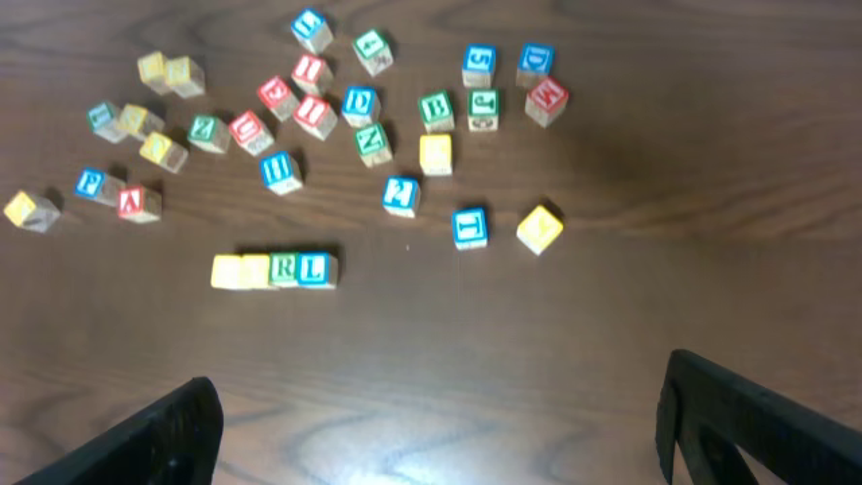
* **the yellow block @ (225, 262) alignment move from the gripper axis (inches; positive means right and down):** [-8.0, 5.0]
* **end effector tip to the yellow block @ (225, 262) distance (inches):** 15.5
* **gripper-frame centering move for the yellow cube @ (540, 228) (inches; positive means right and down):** [4.0, 3.3]
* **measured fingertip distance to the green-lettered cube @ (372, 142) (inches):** 14.7
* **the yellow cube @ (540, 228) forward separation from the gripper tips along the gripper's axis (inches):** 11.7
